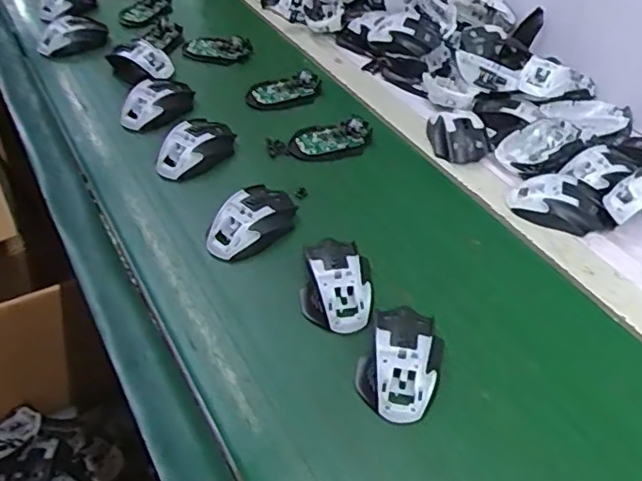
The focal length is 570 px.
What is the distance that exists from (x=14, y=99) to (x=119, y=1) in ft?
1.089

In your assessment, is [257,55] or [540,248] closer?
[540,248]

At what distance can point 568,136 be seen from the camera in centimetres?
76.2

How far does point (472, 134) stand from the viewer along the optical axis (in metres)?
0.765

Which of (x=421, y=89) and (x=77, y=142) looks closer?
(x=77, y=142)

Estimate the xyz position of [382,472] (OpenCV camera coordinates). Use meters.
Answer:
(0.052, 0.196, 0.479)

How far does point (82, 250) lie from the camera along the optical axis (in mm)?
632

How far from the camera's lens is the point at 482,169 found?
0.755 meters

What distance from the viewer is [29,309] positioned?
0.751 meters

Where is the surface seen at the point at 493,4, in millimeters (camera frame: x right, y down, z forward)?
(277, -378, 906)

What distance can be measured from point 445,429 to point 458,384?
0.045 m

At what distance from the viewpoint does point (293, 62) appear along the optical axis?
0.939 meters

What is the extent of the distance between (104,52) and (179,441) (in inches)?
26.50

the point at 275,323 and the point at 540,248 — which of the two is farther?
the point at 540,248

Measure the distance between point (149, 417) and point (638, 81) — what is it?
76.9cm

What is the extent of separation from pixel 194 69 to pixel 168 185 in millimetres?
302

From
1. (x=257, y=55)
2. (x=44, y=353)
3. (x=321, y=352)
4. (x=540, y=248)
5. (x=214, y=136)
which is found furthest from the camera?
(x=257, y=55)

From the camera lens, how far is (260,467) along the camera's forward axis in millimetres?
485

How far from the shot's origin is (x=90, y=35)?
0.966 m

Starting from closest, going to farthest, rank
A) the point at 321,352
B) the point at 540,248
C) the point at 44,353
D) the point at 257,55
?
the point at 321,352 < the point at 540,248 < the point at 44,353 < the point at 257,55

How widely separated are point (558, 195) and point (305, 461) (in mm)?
425

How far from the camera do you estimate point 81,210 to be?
68.5 cm

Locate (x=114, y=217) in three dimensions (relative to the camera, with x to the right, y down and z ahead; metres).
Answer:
(-0.252, -0.028, 0.691)
